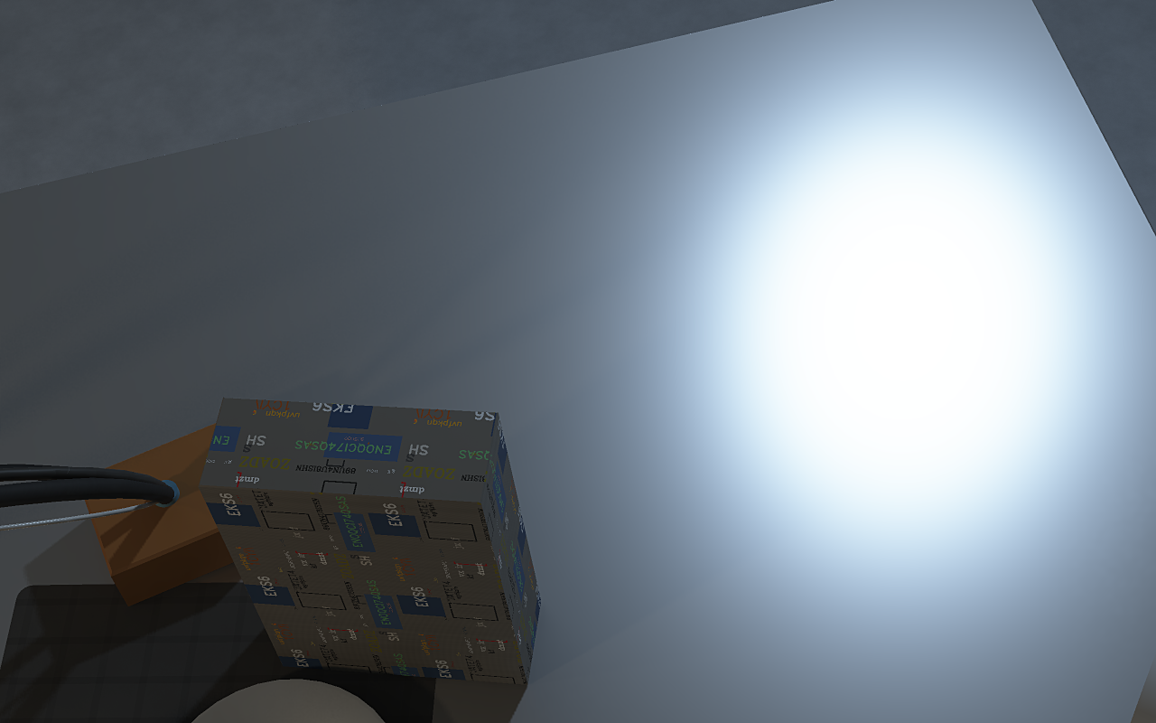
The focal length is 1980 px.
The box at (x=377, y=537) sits 115cm from the camera.
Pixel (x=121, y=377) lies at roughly 146cm from the camera.
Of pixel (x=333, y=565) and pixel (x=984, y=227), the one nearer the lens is pixel (x=333, y=565).
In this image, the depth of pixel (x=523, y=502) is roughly 136cm.
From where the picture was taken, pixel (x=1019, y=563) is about 130cm away.
